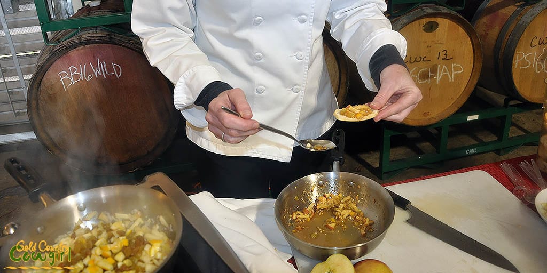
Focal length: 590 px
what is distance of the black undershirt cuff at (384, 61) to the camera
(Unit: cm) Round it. approx. 147 cm
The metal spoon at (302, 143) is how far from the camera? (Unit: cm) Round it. approx. 160 cm
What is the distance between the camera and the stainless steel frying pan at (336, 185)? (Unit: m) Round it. approx. 1.43 m
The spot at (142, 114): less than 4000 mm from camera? yes
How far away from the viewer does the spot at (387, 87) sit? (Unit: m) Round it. approx. 1.41 m
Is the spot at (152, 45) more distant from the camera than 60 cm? yes
